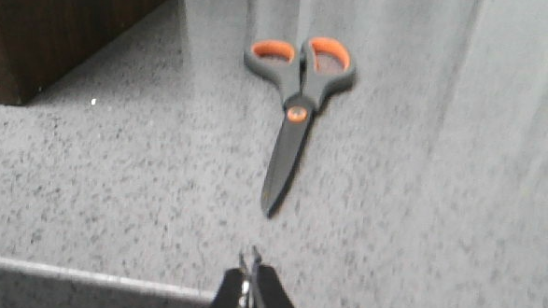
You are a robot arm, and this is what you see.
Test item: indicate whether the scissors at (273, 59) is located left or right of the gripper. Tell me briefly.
The answer is right.
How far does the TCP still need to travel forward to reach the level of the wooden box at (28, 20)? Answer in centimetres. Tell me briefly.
Approx. 18.5 cm.
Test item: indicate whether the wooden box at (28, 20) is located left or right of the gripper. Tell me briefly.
Should be left.
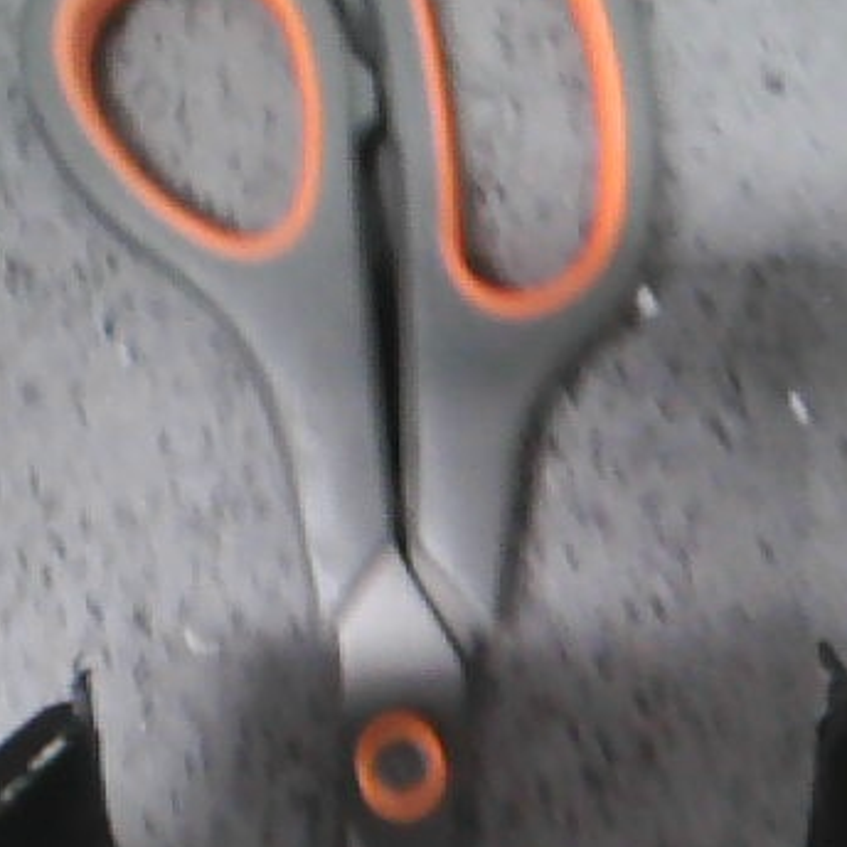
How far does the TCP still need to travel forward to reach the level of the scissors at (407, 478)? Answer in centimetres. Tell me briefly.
Approx. 4.1 cm.
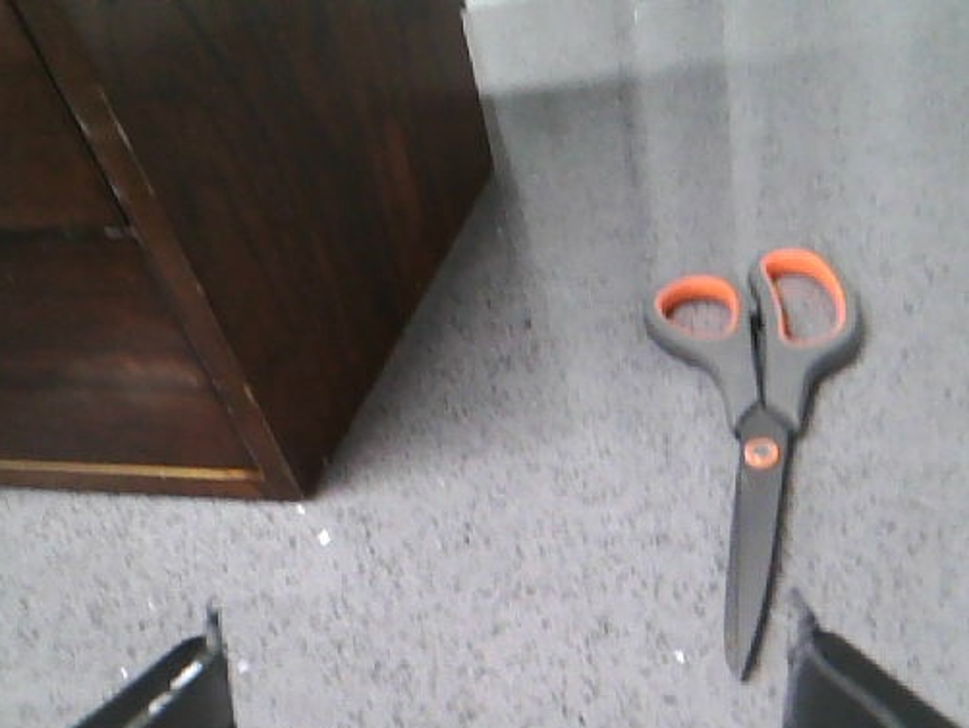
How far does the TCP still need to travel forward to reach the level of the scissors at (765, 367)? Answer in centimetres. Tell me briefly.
Approx. 22.7 cm.
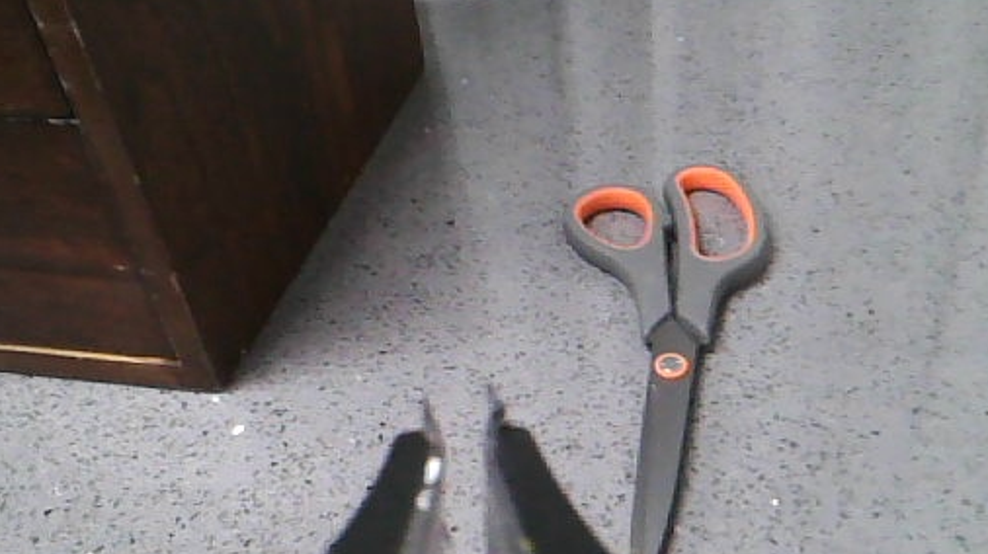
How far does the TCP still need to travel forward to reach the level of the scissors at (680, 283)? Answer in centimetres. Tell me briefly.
Approx. 22.4 cm.
